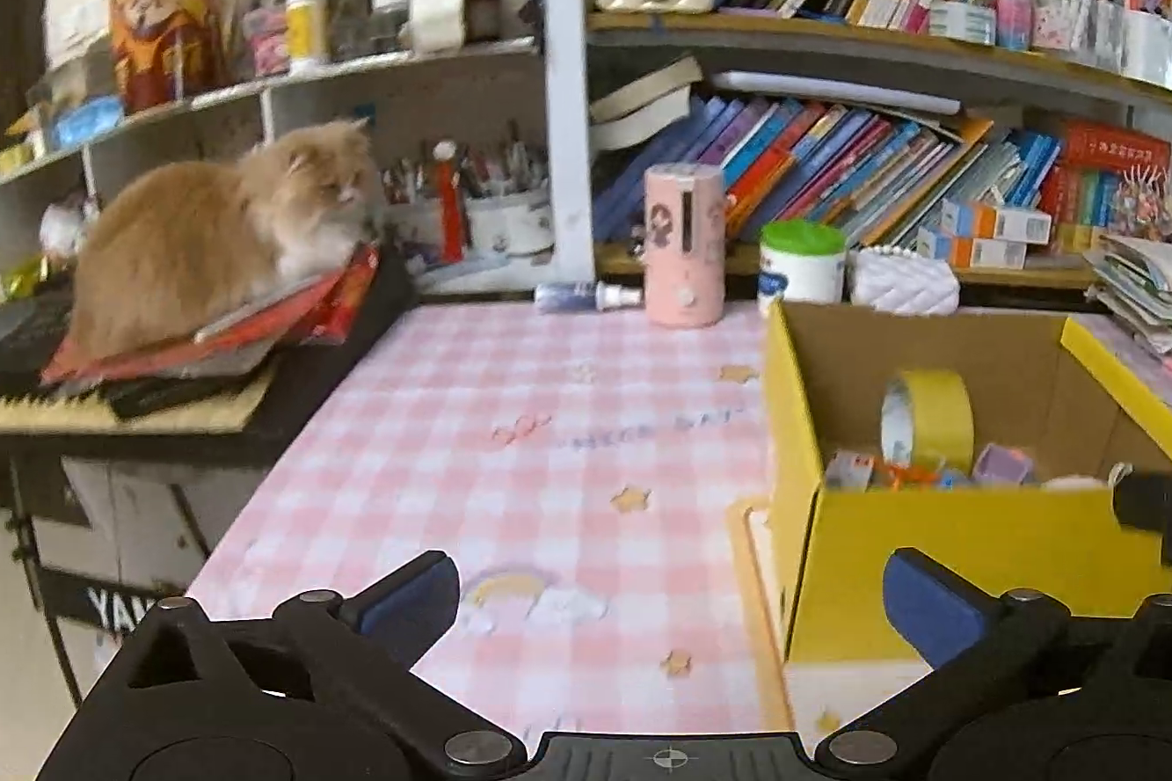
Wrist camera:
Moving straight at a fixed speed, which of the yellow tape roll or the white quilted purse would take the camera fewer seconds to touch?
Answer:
the yellow tape roll
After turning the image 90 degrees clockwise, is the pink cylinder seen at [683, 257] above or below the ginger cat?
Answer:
below
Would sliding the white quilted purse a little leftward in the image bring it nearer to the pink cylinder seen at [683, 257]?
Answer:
yes
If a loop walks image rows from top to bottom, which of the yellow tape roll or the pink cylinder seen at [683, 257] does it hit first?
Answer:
the pink cylinder
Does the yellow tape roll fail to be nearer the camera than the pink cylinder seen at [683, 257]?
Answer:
no
